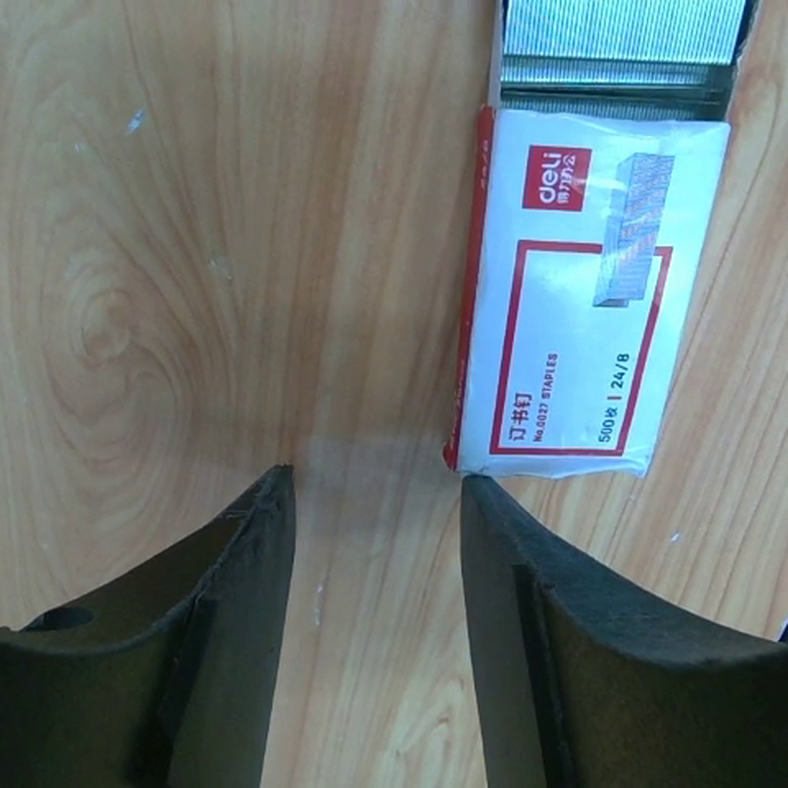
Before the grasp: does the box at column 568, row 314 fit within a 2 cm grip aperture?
no

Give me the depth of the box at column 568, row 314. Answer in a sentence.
The camera is separated from the box at column 568, row 314 by 12.5 cm.

